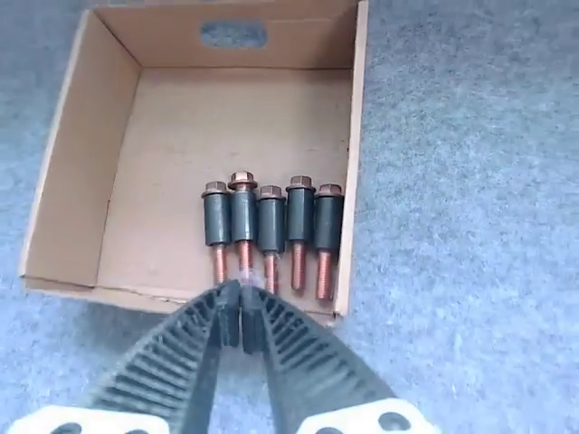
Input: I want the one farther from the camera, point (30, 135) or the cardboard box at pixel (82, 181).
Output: point (30, 135)
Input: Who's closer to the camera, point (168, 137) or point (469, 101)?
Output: point (469, 101)
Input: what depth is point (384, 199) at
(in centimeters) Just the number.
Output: 27.5
